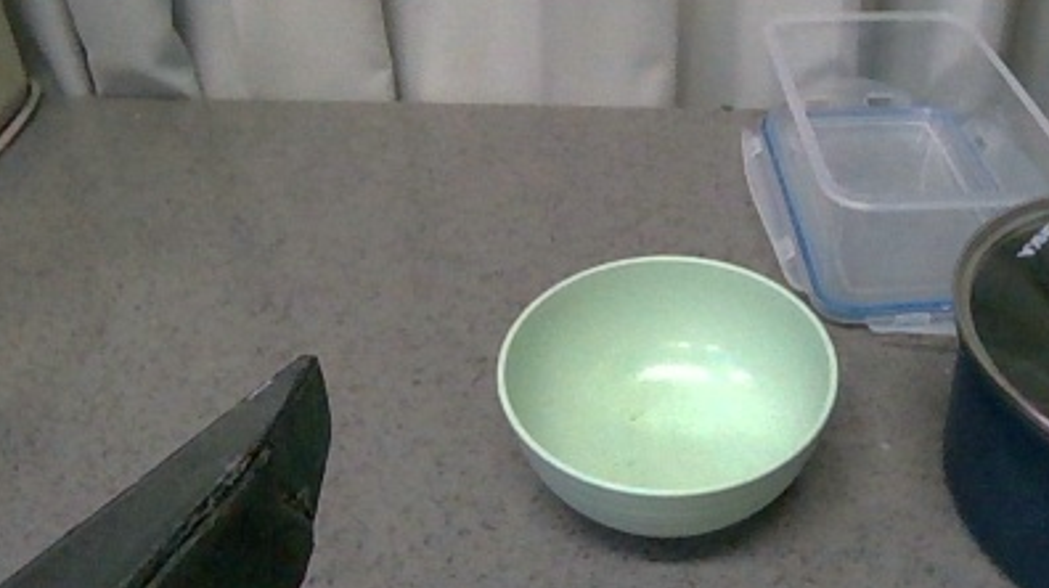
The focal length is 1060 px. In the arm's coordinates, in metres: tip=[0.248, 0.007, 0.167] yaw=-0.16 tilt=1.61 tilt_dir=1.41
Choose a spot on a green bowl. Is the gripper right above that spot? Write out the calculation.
Green bowl: at (666, 382)
Spot straight below the gripper: below the picture
Gap right in the picture: about -0.012 m
Gap up in the picture: about 0.296 m
Picture right, in the arm's axes = (cos(yaw), sin(yaw)) = (cos(-0.16), sin(-0.16)) = (0.987, -0.159)
Picture up, in the arm's axes = (-sin(yaw), cos(yaw)) = (0.159, 0.987)
Move = gap right * picture right + gap up * picture up = -0.012 * (0.987, -0.159) + 0.296 * (0.159, 0.987) = (0.035, 0.294) m
Goal = tip + move = (0.248, 0.007) + (0.035, 0.294) = (0.283, 0.301) m
Length of the move = sqrt(0.035^2 + 0.294^2) = 0.296 m
Lined up (within 0.02 m)? 0.296 >= 0.02, so no
